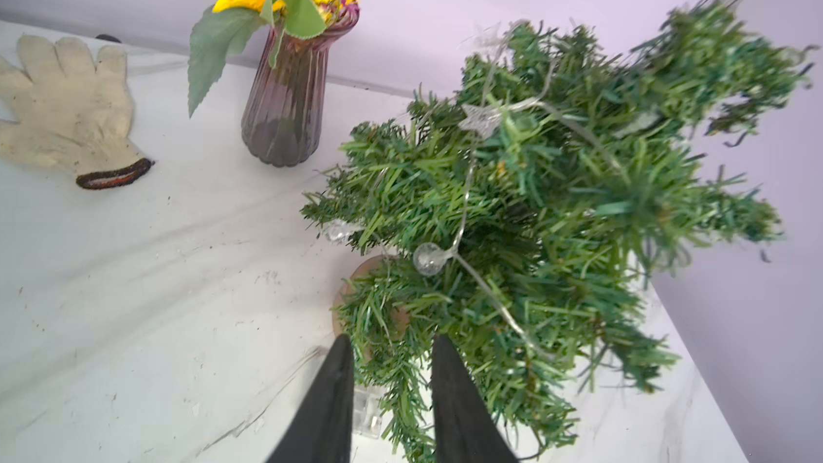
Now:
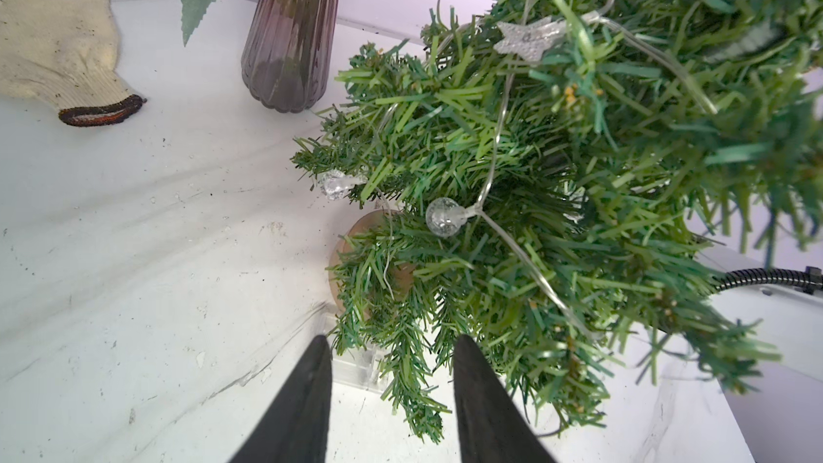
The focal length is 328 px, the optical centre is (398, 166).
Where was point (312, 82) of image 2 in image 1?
[305, 138]
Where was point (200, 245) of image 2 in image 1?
[199, 296]
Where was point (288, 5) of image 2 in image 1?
[282, 75]
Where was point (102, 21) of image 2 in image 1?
[119, 94]
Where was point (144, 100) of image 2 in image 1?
[153, 162]
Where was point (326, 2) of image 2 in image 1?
[316, 72]
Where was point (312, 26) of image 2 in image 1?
[303, 91]
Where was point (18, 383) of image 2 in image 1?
[22, 439]
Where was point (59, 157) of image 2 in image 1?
[73, 218]
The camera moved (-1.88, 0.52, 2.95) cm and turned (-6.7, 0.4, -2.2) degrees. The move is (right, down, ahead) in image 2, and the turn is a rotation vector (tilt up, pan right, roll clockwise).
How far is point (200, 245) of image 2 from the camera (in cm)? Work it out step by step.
Same point in image 1: (199, 296)
Lens distortion: small
Corrected for the turn = (199, 296) rotated by (6.7, -0.4, 2.2) degrees = (199, 246)
Disparity in x = 199 − 200 = -1 px, too small to triangulate
Depth ≈ 31.2 cm
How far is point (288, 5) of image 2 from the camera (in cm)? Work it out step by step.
Same point in image 1: (282, 75)
Lens distortion: small, but non-square pixels can throw off triangulation
Depth ≈ 30.1 cm
